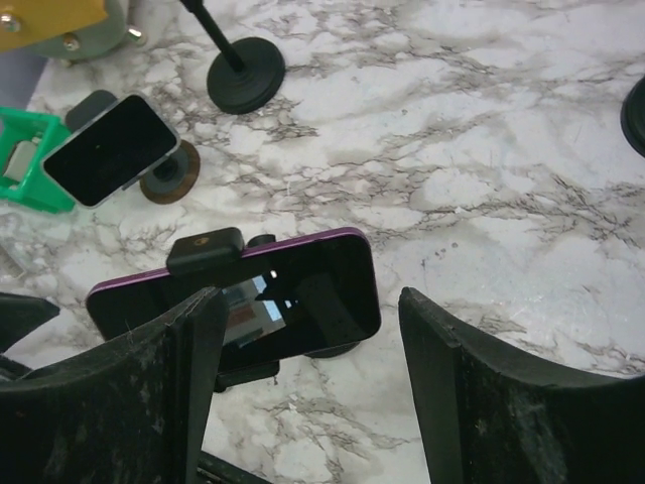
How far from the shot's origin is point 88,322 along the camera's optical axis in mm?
508

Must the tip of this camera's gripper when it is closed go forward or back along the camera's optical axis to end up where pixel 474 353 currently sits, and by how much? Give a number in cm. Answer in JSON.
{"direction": "back", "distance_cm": 6.7}

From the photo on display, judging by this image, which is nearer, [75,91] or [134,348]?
[134,348]

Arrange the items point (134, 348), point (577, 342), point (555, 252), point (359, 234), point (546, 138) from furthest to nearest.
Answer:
1. point (546, 138)
2. point (555, 252)
3. point (577, 342)
4. point (359, 234)
5. point (134, 348)

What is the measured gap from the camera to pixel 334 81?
49.1 centimetres

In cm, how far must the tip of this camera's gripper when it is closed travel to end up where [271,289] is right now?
6.0

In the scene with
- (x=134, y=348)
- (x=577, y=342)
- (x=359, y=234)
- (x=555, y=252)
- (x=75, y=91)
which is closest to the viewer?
(x=134, y=348)

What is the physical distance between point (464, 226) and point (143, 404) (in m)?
0.364

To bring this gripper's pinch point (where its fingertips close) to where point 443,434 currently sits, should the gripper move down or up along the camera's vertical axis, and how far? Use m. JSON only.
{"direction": "down", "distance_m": 0.026}

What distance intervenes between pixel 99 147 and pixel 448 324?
1.514 feet

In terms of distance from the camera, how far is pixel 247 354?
0.717ft

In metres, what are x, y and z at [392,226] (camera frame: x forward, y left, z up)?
(0.420, -0.071, 0.020)

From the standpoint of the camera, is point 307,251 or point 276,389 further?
point 276,389

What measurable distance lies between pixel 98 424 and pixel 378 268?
0.357 m

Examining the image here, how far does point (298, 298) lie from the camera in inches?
8.21

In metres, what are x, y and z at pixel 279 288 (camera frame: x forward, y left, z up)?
(0.205, 0.024, -0.023)

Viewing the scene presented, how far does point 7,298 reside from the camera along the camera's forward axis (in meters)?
0.239

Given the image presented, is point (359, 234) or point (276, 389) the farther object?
point (276, 389)

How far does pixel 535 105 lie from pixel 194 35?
48.6cm

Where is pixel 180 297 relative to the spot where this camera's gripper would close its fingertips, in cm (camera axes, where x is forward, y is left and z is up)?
(5.0, 6.7, -0.7)

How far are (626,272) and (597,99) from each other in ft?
0.579

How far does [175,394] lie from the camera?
101 millimetres

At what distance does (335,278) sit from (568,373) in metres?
0.143

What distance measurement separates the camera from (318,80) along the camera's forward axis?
0.499 metres

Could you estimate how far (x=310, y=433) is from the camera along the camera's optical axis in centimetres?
38.9

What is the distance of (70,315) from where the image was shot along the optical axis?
520 mm

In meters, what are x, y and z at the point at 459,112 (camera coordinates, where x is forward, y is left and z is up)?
(0.431, -0.146, 0.145)
